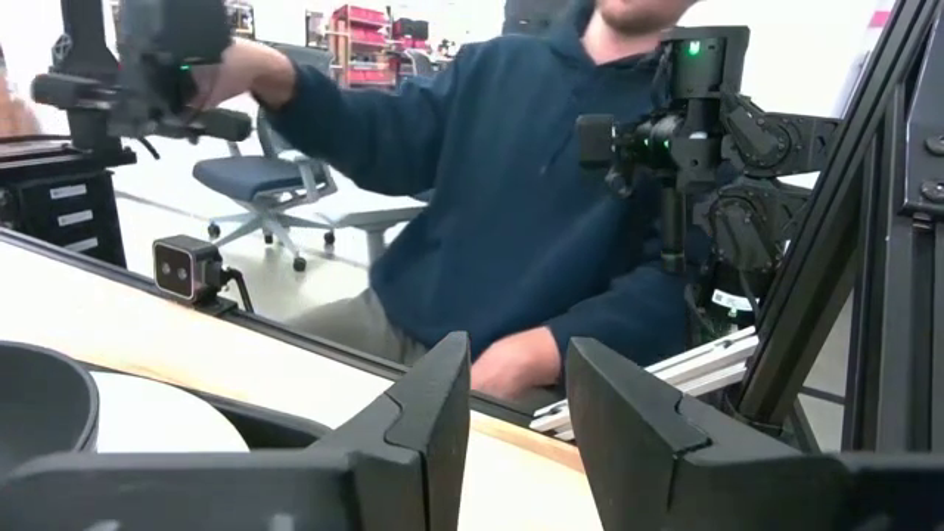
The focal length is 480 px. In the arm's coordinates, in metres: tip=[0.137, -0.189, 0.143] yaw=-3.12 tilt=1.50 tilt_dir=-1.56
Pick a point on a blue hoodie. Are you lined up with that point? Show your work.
Blue hoodie: at (502, 192)
Going straight down, the gripper lands: below the image
Offset right in the image ≈ 0.029 m
Offset up in the image ≈ 0.413 m
Image right, in the arm's axes = (cos(yaw), sin(yaw)) = (cos(-3.12), sin(-3.12)) = (-1.000, -0.022)
Image up, in the arm's axes = (-sin(yaw), cos(yaw)) = (0.022, -1.000)
Move = offset right * image right + offset up * image up = 0.029 * (-1.000, -0.022) + 0.413 * (0.022, -1.000) = (-0.020, -0.414) m
Goal = tip + move = (0.137, -0.189) + (-0.020, -0.414) = (0.117, -0.603) m
Length of the move = sqrt((-0.020)^2 + (-0.414)^2) = 0.414 m
Lined up (within 0.02 m)? 0.414 >= 0.02, so no
